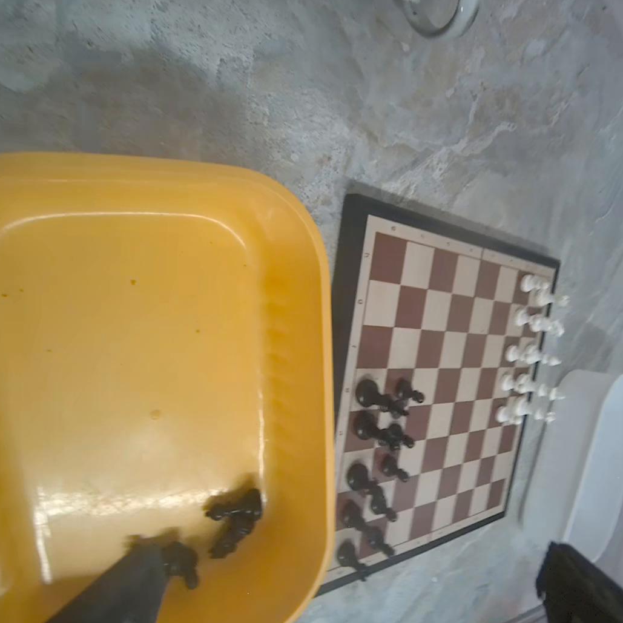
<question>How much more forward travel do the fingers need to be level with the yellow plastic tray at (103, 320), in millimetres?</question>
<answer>Estimated 132 millimetres.</answer>
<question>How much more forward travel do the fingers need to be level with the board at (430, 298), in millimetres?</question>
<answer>Estimated 251 millimetres.</answer>
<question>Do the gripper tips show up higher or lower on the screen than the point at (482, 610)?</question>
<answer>In the photo, the gripper tips appear higher than the point at (482, 610).</answer>
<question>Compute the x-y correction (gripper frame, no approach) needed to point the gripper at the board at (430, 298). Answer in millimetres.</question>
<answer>It's 69 millimetres right and 39 millimetres down.</answer>
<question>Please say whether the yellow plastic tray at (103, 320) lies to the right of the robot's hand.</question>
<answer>no</answer>
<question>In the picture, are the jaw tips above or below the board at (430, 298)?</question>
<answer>The jaw tips appear below the board at (430, 298) in the picture.</answer>
